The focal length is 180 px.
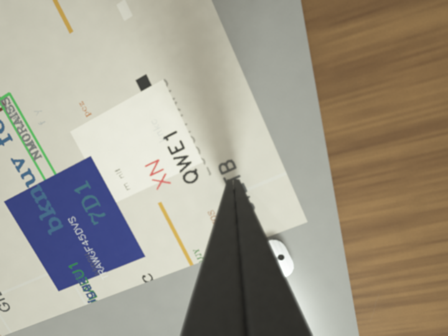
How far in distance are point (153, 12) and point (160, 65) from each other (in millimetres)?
24

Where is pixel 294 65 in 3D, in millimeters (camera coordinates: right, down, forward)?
(34, -49, 87)

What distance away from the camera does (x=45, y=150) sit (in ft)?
0.347

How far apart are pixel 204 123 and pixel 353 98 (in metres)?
0.074

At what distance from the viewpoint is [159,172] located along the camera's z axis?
0.332ft

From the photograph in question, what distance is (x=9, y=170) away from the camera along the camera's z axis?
0.110 m

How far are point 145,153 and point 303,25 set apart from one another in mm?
100

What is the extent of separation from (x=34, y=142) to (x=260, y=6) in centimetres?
14.3

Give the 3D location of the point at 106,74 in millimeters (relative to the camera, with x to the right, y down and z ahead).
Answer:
(-62, -50, 96)

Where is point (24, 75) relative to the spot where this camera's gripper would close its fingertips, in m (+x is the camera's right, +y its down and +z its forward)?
(-0.115, -0.060, 0.004)

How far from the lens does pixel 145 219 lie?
0.106 meters

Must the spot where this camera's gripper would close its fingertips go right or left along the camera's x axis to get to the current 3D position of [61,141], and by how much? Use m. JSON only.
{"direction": "left", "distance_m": 0.098}

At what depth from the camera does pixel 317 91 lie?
8.9 centimetres

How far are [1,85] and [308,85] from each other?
0.168 meters

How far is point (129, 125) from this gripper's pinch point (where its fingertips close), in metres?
0.065

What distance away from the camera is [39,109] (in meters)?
0.102

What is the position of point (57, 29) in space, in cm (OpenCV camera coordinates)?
(-8.8, -7.2, 9.5)

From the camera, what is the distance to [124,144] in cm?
10.1

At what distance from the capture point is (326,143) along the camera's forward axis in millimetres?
92

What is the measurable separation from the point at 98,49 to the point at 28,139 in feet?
0.222

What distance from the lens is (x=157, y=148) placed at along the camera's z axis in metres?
0.099
